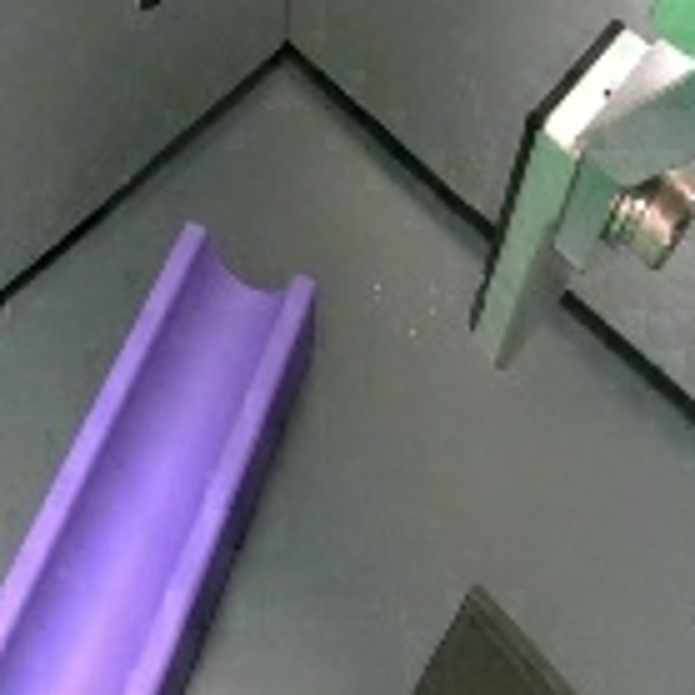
Prompt: Estimate the camera's range to the spot at pixel (187,432). No need to be exact. Answer in a sentence.
Response: From the lens, the spot at pixel (187,432) is about 29 cm away.

Prompt: Give an estimate of the distance between the spot at pixel (407,352) and the spot at pixel (632,372). No need to be exact. Answer in a sentence.
Response: The vector from the spot at pixel (407,352) to the spot at pixel (632,372) has a length of 9 cm.

Prompt: What's the camera depth reading for the spot at pixel (177,662)? No need to be exact. Answer in a sentence.
Response: The spot at pixel (177,662) appears at a camera distance of 25 cm.

